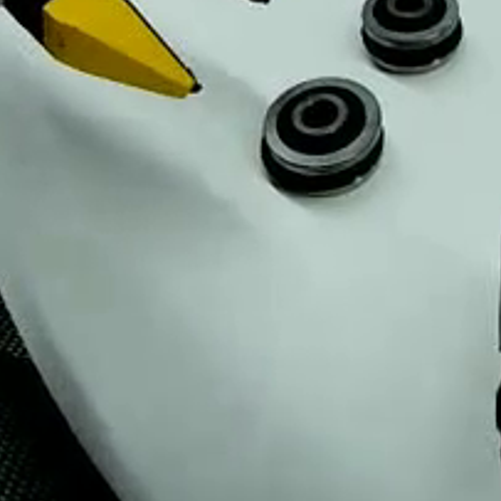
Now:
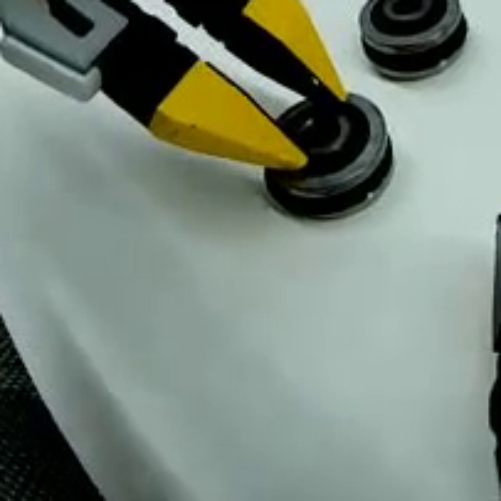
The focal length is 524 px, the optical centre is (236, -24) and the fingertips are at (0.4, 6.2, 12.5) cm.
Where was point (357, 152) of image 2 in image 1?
[353, 136]
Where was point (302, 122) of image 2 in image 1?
[301, 102]
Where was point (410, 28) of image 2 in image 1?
[410, 25]
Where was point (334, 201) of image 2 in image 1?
[326, 180]
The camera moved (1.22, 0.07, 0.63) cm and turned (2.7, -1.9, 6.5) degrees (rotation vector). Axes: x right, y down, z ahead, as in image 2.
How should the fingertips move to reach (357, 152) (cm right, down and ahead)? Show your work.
Same point in image 1: (353, 136)
Lens distortion: large, but it has little effect on this depth
With the camera's turn undone = (353, 136) rotated by (-2.7, 1.9, -6.5) degrees = (393, 149)
Parallax in x = 393 - 357 = 36 px
Pixels from centre = 393 - 236 = 157 px
Depth = (focal length * move right - pixels from centre * move ahead) / parallax = (524 * 1.22 - 157 * 0.63) / 36 = (639.28 - 98.91) / 36 = 540.37 / 36 = 15.0 cm
Right of the camera ~ 3.7 cm
Down from the camera ~ 5.4 cm
From the fingertips = (right, down, depth) - fingertips = (3.7, 5.4, 15.0) - (0.4, 6.2, 12.5) = (3.3, -0.8, 2.5) cm
If I closed now, would that point be between the fingertips? no
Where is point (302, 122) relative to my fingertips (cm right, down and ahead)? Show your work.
Same point in image 1: (301, 102)
Lens distortion: small
With the camera's turn undone = (301, 102) rotated by (-2.7, 1.9, -6.5) degrees = (335, 120)
Parallax in x = 335 - 302 = 33 px
Pixels from centre = 335 - 236 = 99 px
Depth = (focal length * move right - pixels from centre * move ahead) / parallax = (524 * 1.22 - 99 * 0.63) / 33 = (639.28 - 62.37) / 33 = 576.91 / 33 = 17.5 cm
Right of the camera ~ 2.3 cm
Down from the camera ~ 5.0 cm
From the fingertips = (right, down, depth) - fingertips = (2.3, 5.0, 17.5) - (0.4, 6.2, 12.5) = (1.9, -1.2, 5.0) cm
If I closed now, would that point be between the fingertips? no
